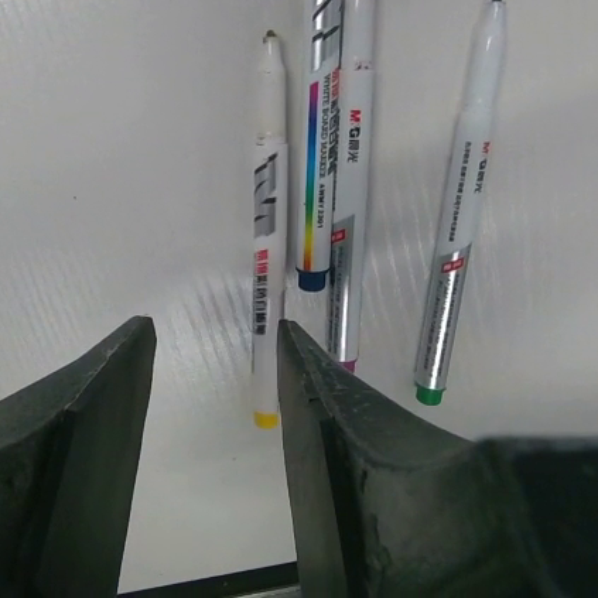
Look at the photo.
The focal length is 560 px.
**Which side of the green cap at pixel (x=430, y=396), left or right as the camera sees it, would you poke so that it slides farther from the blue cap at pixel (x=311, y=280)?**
left

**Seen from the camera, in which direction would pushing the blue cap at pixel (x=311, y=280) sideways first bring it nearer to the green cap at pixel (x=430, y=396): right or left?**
right

